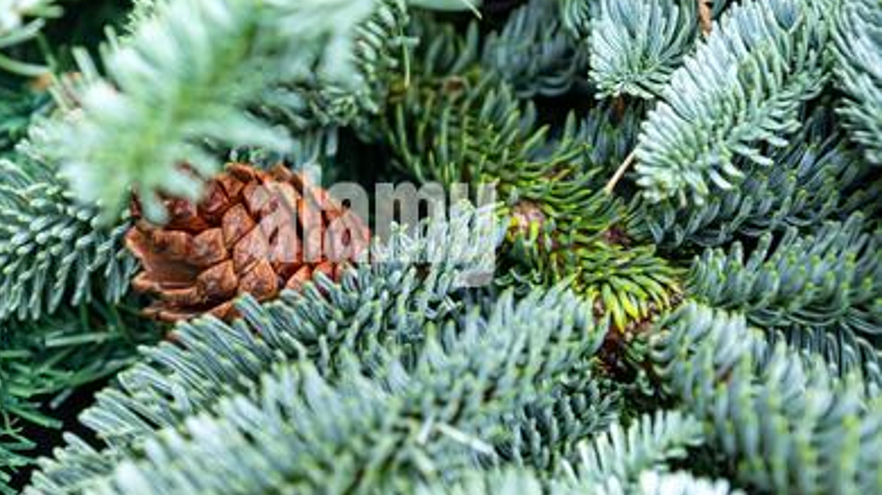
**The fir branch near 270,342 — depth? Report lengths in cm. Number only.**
42.0

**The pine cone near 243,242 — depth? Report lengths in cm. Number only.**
44.1

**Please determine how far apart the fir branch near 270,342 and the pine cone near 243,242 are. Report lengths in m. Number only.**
0.033

